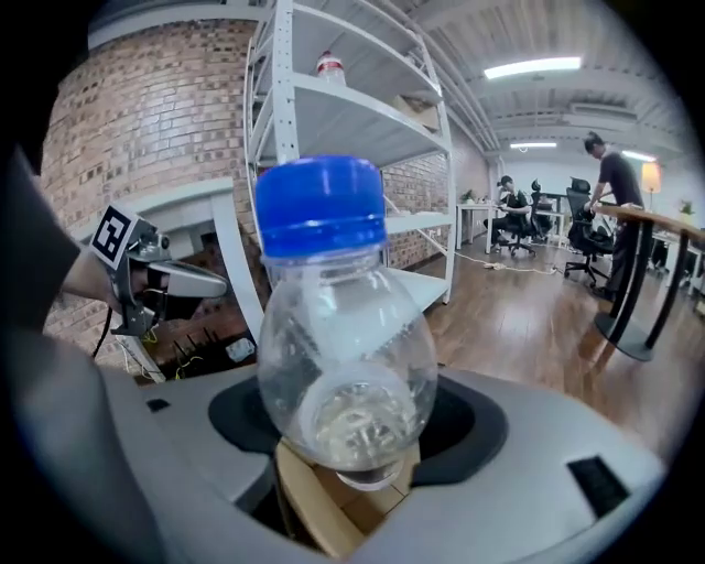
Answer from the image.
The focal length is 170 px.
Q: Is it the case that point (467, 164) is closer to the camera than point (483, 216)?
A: Yes.
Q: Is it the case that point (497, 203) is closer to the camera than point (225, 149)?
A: No.
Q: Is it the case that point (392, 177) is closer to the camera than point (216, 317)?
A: No.
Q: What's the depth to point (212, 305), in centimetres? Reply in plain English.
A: The depth of point (212, 305) is 73 cm.
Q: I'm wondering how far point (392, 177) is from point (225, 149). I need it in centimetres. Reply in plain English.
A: Point (225, 149) and point (392, 177) sit about 129 cm from each other.
